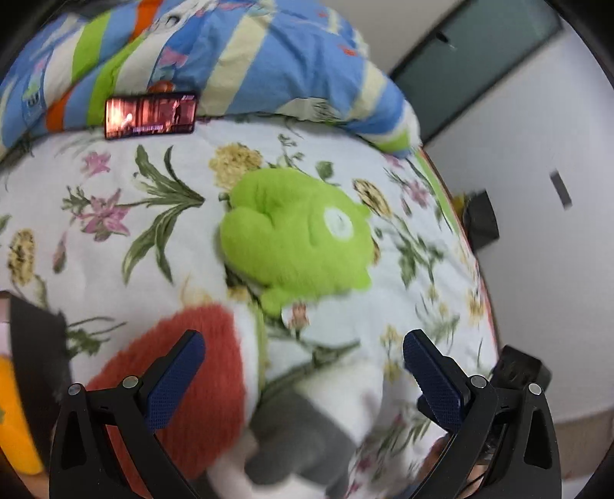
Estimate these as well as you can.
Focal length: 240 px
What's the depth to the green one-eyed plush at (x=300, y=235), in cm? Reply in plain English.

From the viewpoint of this photo, the green one-eyed plush at (x=300, y=235) is 23.2cm away.

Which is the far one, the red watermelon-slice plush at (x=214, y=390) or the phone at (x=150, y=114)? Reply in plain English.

Comparing the phone at (x=150, y=114) and the red watermelon-slice plush at (x=214, y=390), the more distant object is the phone.

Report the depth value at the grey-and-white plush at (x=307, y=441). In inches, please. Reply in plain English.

Relative to the camera, the grey-and-white plush at (x=307, y=441) sits at a depth of 5.5in.

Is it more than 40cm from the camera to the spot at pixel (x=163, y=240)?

no

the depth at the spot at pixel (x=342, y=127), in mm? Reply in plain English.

Along the camera's viewing axis, the spot at pixel (x=342, y=127) is 450mm out.

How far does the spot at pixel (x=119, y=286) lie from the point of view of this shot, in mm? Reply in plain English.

The z-distance from the camera to the spot at pixel (x=119, y=286) is 205mm.

